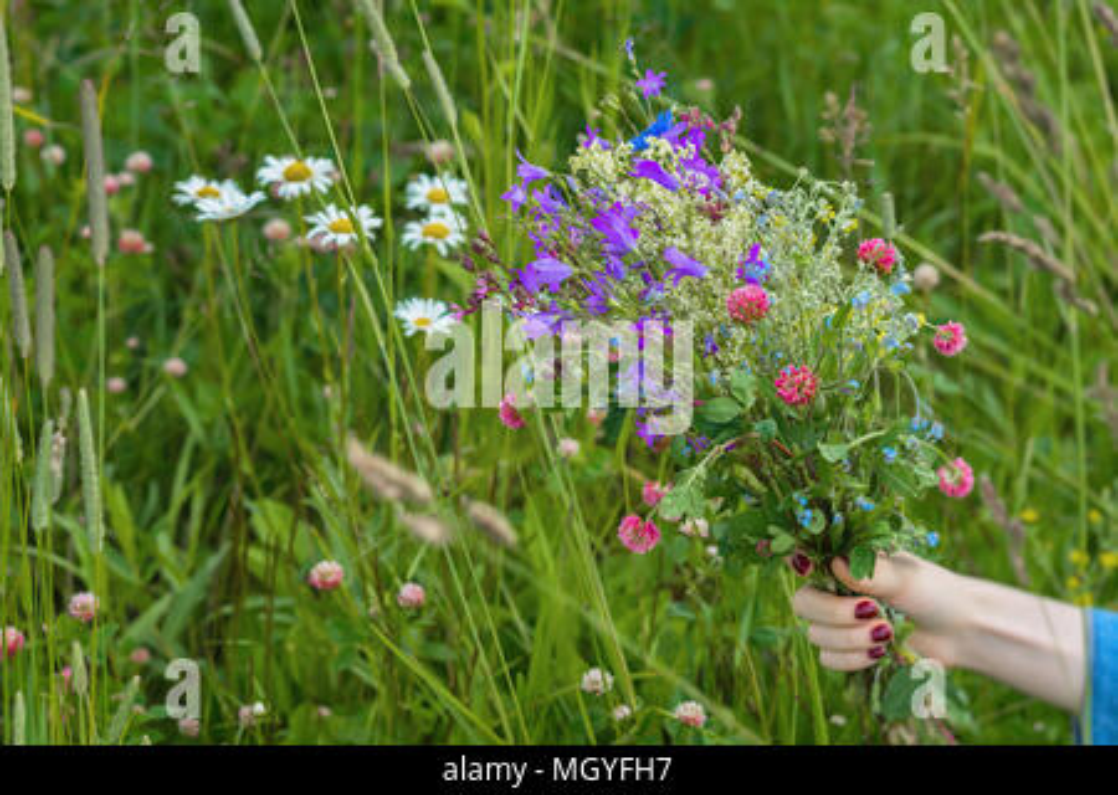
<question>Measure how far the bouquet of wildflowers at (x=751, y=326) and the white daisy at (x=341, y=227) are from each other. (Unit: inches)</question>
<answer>My estimate is 16 inches.</answer>
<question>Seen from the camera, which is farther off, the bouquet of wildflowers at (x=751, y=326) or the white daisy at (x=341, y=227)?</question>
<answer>Looks like the white daisy.</answer>
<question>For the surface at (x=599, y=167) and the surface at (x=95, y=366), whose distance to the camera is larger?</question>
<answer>Looks like the surface at (x=95, y=366).</answer>
